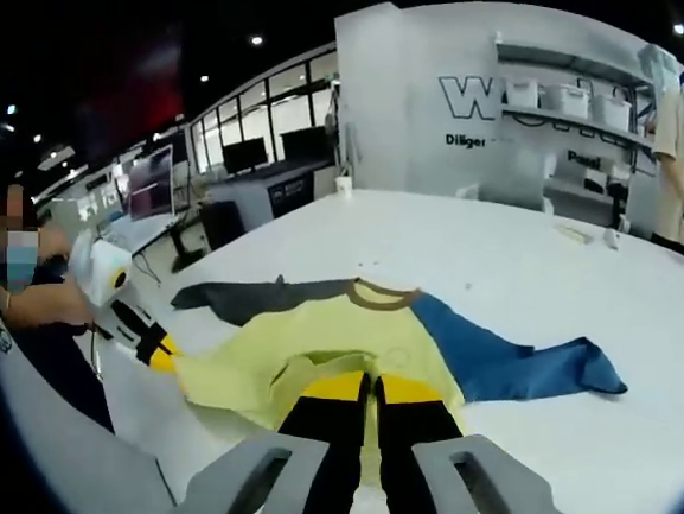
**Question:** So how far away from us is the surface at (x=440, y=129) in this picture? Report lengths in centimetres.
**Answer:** 222.7 centimetres.

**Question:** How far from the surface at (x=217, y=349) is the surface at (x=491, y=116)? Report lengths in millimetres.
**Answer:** 2707 millimetres.

